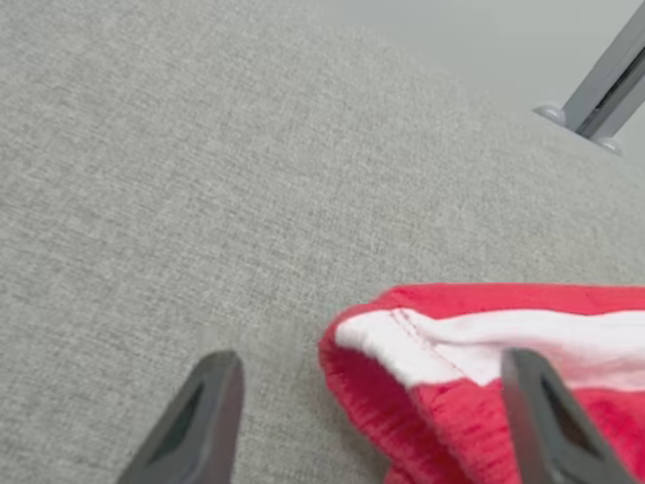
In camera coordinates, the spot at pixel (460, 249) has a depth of 22 cm.
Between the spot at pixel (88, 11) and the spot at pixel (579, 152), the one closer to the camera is the spot at pixel (88, 11).
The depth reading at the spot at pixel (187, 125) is 21 cm.
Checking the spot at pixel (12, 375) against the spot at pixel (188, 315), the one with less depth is the spot at pixel (12, 375).
